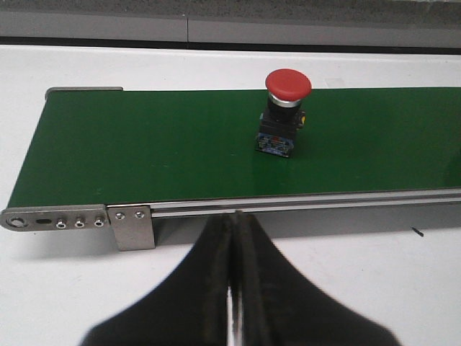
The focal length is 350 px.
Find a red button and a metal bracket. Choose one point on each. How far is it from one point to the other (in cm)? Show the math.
Red button: at (285, 83), depth ≈ 28.0 cm
Metal bracket: at (130, 221), depth ≈ 29.7 cm
Offset in the image plane ≈ 17.0 cm
Depth offset = 29.7 - 28.0 = 1.7 cm
Distance = √(offset in the image plane² + depth offset²) = √(17.0² + 1.7²) = 17.1 cm
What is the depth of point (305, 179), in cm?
31.6
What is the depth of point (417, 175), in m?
0.330
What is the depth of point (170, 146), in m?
0.333
